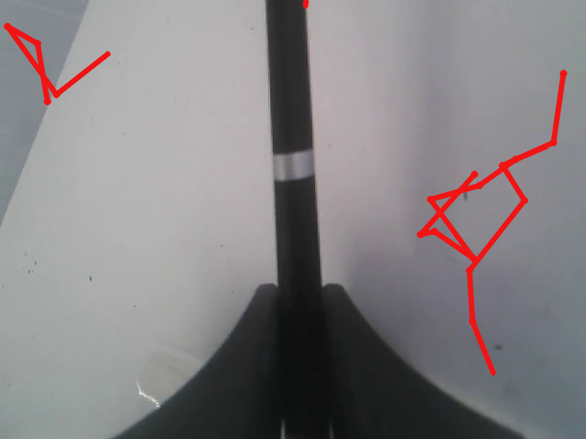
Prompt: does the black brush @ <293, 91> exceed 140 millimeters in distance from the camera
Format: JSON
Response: {"result": false}

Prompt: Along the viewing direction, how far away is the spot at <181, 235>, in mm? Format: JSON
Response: {"result_mm": 196}

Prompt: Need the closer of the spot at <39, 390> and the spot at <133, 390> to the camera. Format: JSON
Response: {"result": "spot at <133, 390>"}

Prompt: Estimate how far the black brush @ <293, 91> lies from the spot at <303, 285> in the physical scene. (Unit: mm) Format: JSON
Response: {"result_mm": 42}

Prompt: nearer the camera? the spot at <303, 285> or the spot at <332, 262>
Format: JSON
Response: {"result": "spot at <303, 285>"}

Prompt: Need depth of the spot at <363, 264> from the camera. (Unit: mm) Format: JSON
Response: {"result_mm": 127}

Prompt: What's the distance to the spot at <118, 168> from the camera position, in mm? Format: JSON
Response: {"result_mm": 247}

